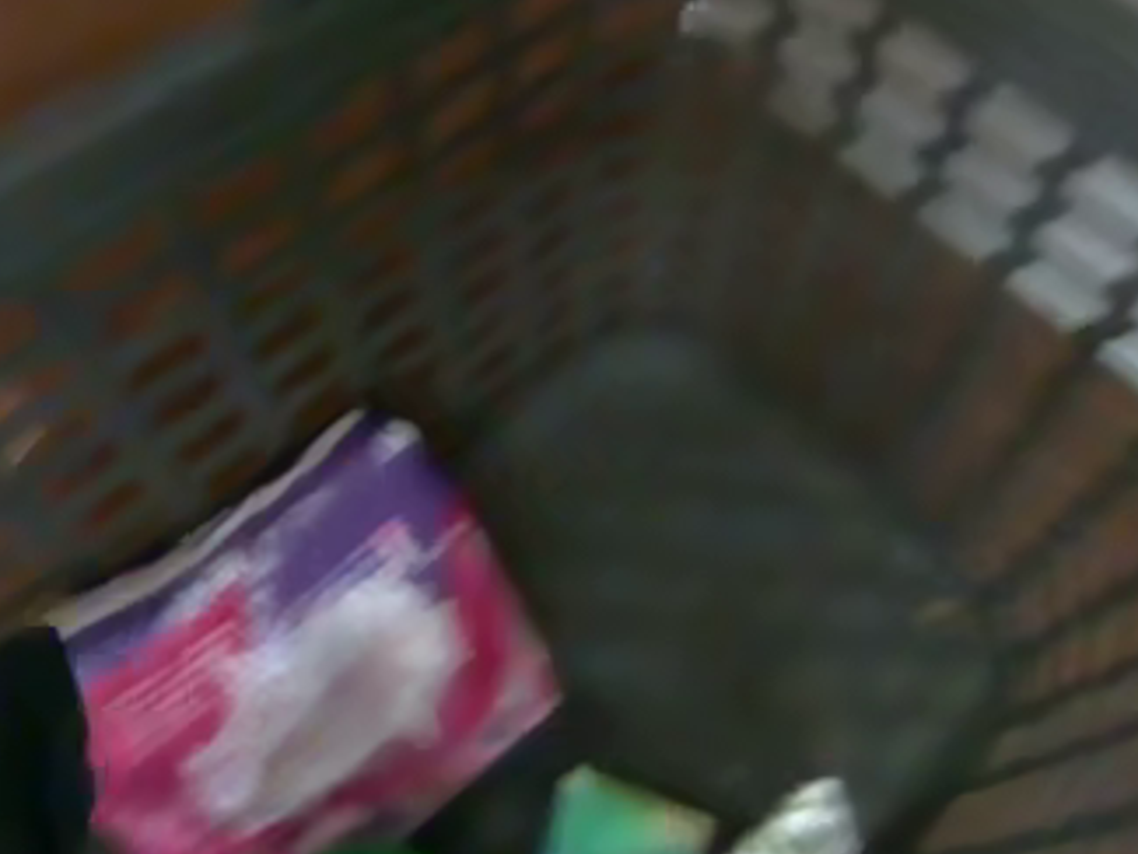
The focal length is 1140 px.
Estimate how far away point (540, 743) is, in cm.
42.2
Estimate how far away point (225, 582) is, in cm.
33.9
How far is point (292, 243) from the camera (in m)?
0.33
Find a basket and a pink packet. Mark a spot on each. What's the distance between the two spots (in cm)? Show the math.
Basket: at (1097, 246), depth ≈ 33.1 cm
Pink packet: at (306, 663), depth ≈ 34.9 cm
Difference in the image plane ≈ 26.8 cm
Depth difference = 34.9 - 33.1 = 1.8 cm
Straight-line distance = √(difference in the image plane² + depth difference²) = √(26.8² + 1.8²) = 26.9 cm
